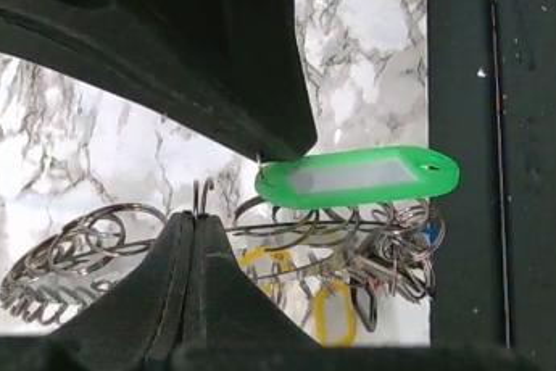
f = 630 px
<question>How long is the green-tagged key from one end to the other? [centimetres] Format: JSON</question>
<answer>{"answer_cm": 4.6}</answer>
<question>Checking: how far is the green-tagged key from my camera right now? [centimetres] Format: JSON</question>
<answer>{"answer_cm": 14.6}</answer>
